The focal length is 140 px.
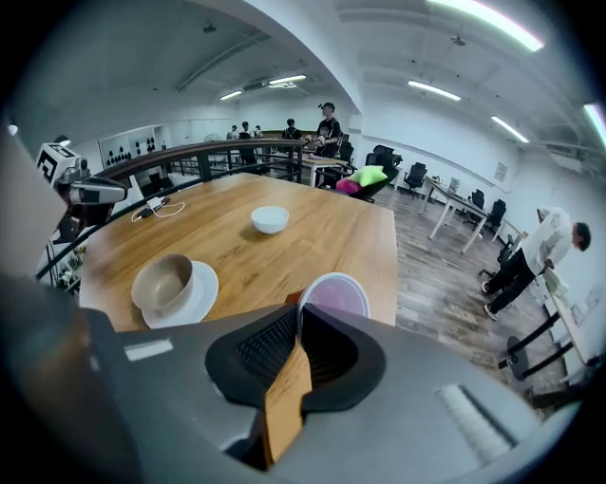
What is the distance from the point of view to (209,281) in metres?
0.232

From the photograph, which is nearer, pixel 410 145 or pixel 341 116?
pixel 410 145

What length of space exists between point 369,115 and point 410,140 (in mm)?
1535

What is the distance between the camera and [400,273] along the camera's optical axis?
1.336m

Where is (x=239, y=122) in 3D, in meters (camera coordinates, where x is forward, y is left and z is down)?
(5.218, 3.010, -5.652)

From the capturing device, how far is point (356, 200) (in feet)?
2.146

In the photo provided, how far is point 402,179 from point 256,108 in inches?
257.66

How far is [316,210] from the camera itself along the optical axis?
522mm

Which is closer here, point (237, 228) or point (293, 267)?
point (293, 267)

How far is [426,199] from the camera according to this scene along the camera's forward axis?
8.557ft

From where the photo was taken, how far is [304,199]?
0.589 metres

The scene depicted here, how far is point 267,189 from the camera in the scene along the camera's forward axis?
666 mm

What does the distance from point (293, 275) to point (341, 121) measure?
5560mm

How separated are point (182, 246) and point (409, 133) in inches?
220.32

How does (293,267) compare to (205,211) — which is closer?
(293,267)

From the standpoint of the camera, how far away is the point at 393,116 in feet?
9.845

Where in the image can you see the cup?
[332, 296]

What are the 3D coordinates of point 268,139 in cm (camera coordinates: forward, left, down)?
(113.4, 32.4, -96.0)
